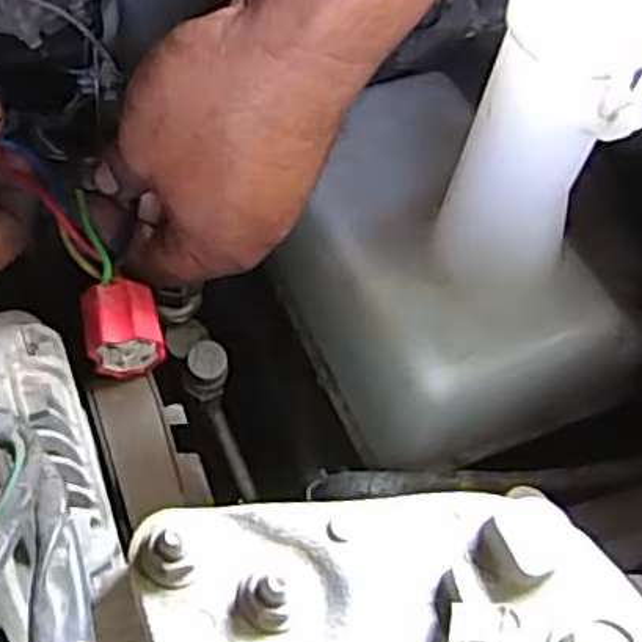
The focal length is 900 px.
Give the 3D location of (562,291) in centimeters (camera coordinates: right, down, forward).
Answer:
(9.3, -1.2, 36.3)

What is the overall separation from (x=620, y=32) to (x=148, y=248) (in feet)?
0.641

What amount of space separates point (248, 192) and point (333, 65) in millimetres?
54

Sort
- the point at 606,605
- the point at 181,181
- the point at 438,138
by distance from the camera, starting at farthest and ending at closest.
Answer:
1. the point at 438,138
2. the point at 181,181
3. the point at 606,605

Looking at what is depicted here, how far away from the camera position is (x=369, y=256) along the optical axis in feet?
1.209

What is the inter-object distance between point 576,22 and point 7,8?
247 mm

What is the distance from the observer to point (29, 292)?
36.3 cm

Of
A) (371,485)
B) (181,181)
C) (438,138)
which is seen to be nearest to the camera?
(181,181)

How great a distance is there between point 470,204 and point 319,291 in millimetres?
99

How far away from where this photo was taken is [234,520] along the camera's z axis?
0.271m

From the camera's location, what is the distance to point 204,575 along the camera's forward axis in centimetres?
26.3

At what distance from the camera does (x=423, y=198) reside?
38.5cm

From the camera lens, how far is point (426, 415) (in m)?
0.352

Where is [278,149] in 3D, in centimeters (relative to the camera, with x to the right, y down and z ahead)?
(-1.4, -5.8, 30.3)

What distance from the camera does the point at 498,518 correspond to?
262 millimetres

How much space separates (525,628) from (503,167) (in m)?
0.140

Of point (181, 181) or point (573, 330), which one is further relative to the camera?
point (573, 330)

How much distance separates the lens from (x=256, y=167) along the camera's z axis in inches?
11.97

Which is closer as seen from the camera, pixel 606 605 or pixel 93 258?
pixel 606 605

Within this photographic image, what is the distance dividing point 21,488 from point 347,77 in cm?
16.3

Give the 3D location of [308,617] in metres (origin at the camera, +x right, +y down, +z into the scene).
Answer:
(-0.004, 0.082, 0.260)

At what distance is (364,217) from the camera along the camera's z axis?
1.240 ft

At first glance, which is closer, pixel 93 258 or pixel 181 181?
pixel 181 181
